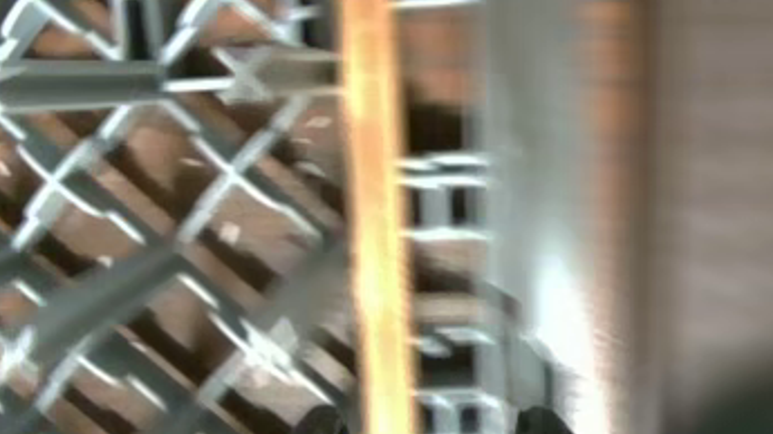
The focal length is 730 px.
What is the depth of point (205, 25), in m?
0.20
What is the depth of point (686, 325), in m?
0.22
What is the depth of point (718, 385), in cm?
22.4
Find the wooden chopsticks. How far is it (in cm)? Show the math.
Position in the image: (370, 191)
Edges: (343, 143), (401, 140)
Apparent span = √((401 - 343)² + (143 - 140)²) = 58 px
True span ≈ 1.6 cm
Distance = focal length · true span / apparent span = 730 · 1.6 / 58 = 20.1 cm
